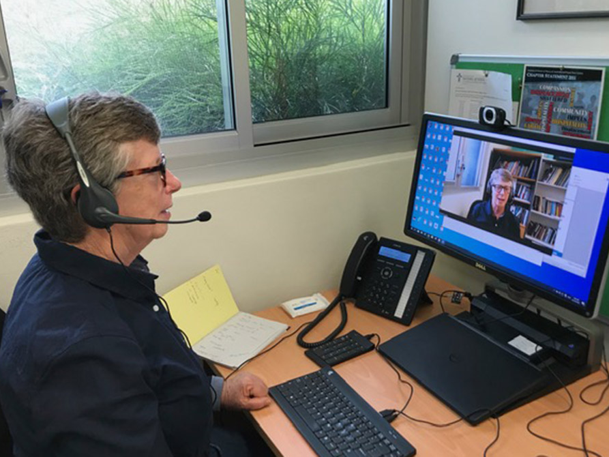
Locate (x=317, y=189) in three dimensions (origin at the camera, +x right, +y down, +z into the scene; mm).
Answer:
(42, -126, 1760)

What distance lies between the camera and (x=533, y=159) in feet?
4.04

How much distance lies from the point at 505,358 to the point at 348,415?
421mm

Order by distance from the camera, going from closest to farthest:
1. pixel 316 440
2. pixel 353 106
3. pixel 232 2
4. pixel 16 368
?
pixel 16 368
pixel 316 440
pixel 232 2
pixel 353 106

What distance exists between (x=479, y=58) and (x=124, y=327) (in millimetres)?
1300

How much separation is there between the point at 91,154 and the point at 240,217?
74 centimetres

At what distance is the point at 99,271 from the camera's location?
0.97 m

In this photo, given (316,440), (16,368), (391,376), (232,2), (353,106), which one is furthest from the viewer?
(353,106)

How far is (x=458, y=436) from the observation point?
1.12m

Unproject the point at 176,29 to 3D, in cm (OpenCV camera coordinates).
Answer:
(-37, -57, 157)

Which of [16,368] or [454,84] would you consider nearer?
[16,368]

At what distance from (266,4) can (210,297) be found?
0.91 m

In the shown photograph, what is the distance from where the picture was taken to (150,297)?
1073mm

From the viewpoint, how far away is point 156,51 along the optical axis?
5.10 feet

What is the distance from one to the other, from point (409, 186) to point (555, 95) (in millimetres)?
636

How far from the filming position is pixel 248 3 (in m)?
1.65

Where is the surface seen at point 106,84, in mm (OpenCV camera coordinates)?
(-548, -397, 1514)

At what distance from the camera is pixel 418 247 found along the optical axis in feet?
5.30

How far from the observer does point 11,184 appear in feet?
3.19

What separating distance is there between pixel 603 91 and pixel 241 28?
98 centimetres

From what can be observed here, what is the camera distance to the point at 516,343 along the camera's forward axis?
4.44 ft

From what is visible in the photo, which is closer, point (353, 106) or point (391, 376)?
point (391, 376)

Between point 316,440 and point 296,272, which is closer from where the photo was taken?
point 316,440
